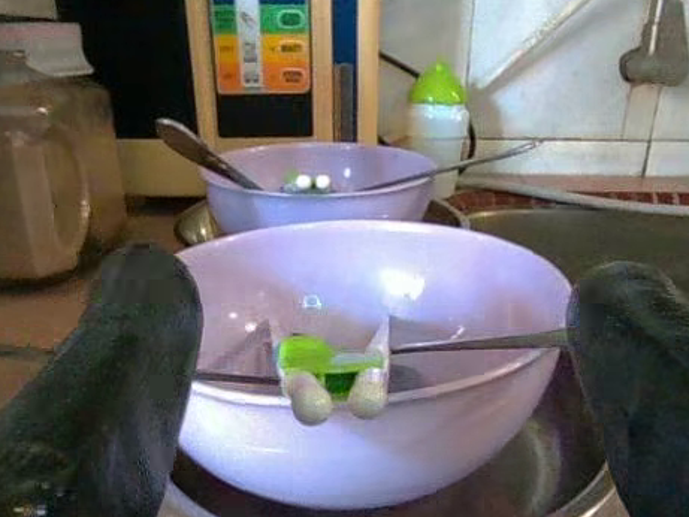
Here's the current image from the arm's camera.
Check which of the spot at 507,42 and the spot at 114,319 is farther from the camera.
the spot at 507,42
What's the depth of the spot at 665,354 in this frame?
75 mm
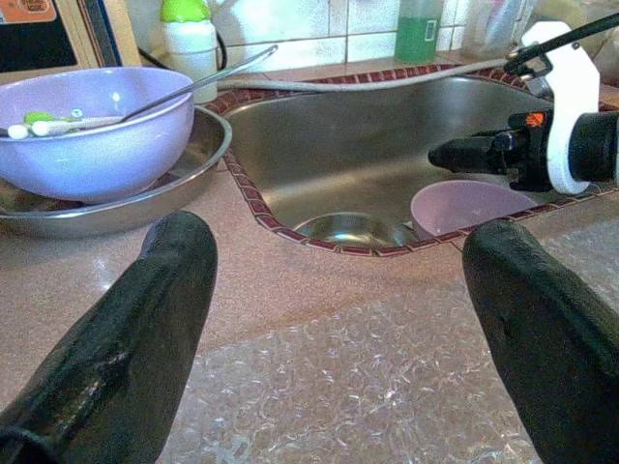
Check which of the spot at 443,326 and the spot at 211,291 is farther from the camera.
the spot at 443,326
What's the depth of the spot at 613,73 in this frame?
510 mm
